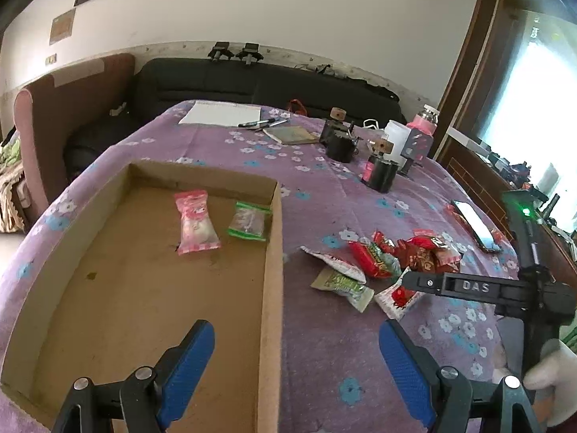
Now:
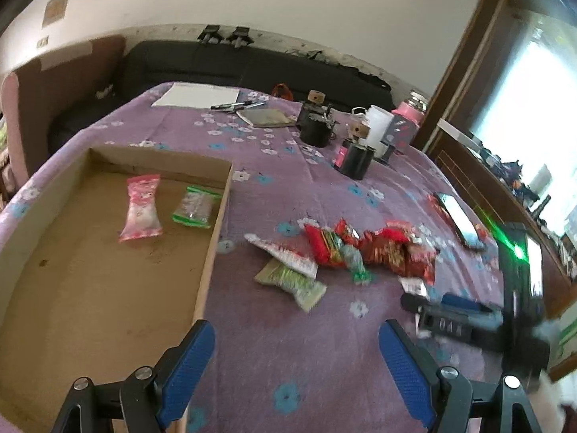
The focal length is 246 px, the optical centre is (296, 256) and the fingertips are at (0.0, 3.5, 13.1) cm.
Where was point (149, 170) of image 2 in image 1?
[192, 186]
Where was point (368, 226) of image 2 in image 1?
[398, 235]
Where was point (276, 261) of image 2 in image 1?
[330, 270]
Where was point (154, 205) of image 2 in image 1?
[209, 219]
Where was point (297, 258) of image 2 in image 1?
[348, 266]
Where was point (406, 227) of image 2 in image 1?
[432, 235]
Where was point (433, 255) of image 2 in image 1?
[458, 259]
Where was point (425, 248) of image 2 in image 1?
[451, 253]
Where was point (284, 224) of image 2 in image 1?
[328, 236]
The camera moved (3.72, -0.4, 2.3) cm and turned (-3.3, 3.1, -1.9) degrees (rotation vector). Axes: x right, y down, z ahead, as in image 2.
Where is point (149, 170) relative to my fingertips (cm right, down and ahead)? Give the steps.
Match in image 1: (192, 186)
Lens distortion: too large to triangulate
Depth by eye: about 24.5 cm
Right of the camera: about -17.7 cm
Down from the camera: about -10.3 cm
Offset = (right, down, depth) - fingertips = (-17.7, -10.3, 24.5) - (0.0, 3.5, 13.1) = (-17.7, -13.8, 11.4) cm
Would closing now pinch that exact spot? no
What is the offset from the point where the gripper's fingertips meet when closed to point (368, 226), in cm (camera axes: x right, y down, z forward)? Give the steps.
Match in image 1: (398, 235)
Lens distortion: too large to triangulate
Depth by eye: about 32.3 cm
Right of the camera: about 9.7 cm
Down from the camera: about -4.1 cm
Offset = (right, down, depth) - fingertips = (9.7, -4.1, 32.3) - (0.0, 3.5, 13.1) = (9.7, -7.6, 19.2) cm
Would closing now pinch that exact spot? no
